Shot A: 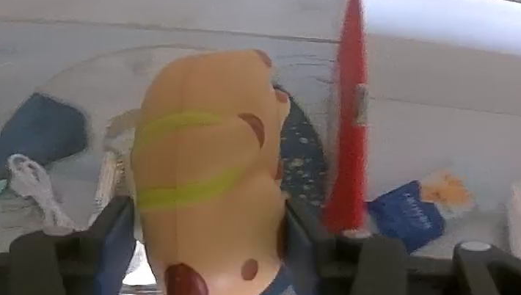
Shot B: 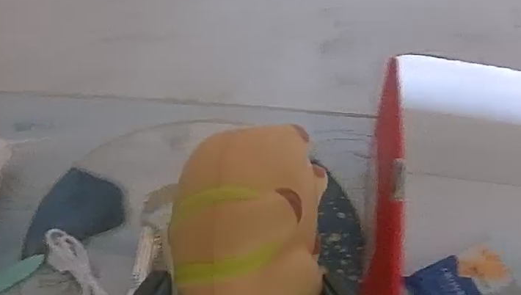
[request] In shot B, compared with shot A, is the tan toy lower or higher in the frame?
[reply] Lower.
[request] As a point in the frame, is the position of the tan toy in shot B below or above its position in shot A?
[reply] Below.
